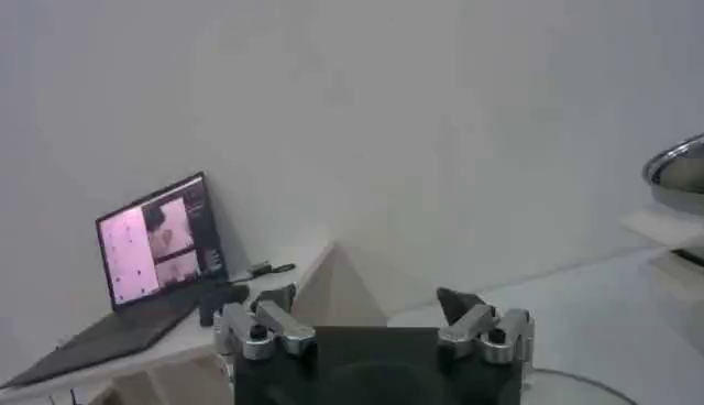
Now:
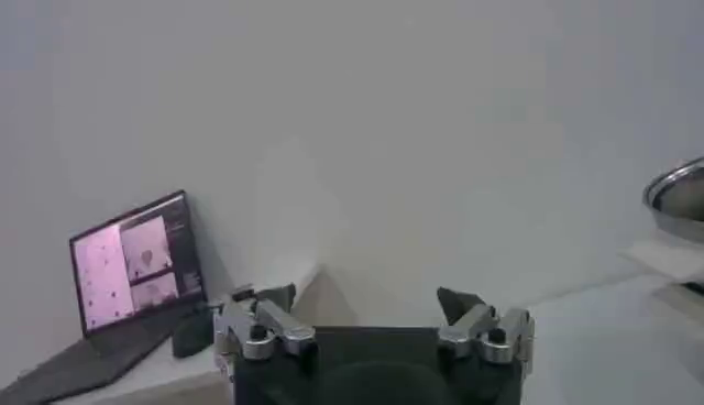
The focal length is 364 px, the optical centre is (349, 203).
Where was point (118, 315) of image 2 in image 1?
[144, 291]
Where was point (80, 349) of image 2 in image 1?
[111, 322]
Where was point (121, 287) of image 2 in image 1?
[146, 265]
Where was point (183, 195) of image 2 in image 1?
[202, 177]
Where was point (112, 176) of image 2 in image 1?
[133, 160]
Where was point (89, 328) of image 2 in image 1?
[118, 303]
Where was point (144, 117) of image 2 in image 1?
[162, 102]
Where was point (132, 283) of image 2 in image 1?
[156, 261]
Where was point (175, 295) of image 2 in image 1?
[197, 272]
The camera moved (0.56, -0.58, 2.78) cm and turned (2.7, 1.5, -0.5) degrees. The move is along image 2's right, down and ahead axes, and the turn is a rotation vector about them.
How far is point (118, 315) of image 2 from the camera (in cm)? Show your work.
In image 1: (144, 291)
Lens distortion: small
Without the rotation = (144, 291) rotated by (-2.7, -1.5, 0.5) degrees = (128, 309)
Disparity in x = 128 - 118 = 10 px
Pixels from centre = 128 - 349 = -221 px
Depth = (focal length * move right - pixels from centre * move ahead) / disparity = (364 * 0.56 - (-221) * 2.78) / 10 = (203.84 - (-614.38)) / 10 = 818.22 / 10 = 81.8 cm
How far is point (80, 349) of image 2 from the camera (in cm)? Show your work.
In image 1: (111, 322)
Lens distortion: small
Without the rotation = (111, 322) rotated by (-2.7, -1.5, 0.5) degrees = (92, 341)
Disparity in x = 92 - 80 = 12 px
Pixels from centre = 92 - 349 = -257 px
Depth = (focal length * move right - pixels from centre * move ahead) / disparity = (364 * 0.56 - (-257) * 2.78) / 12 = (203.84 - (-714.46)) / 12 = 918.3 / 12 = 76.5 cm
